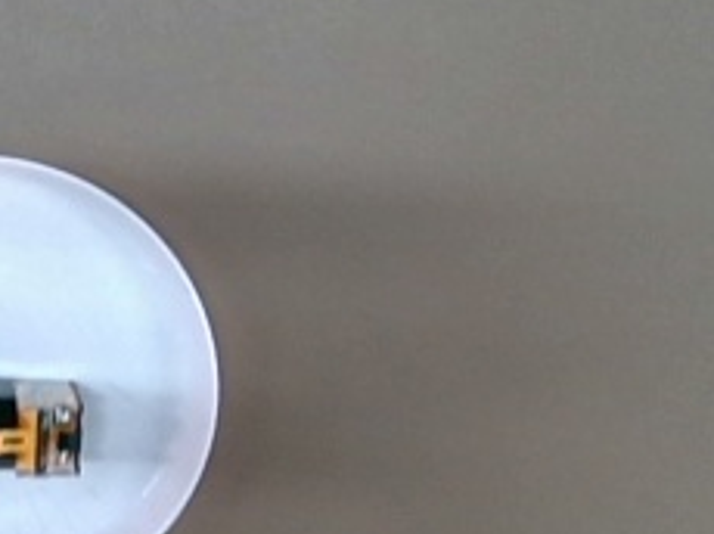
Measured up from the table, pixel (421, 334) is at 0.0 cm.
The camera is 46.9 cm above the table.
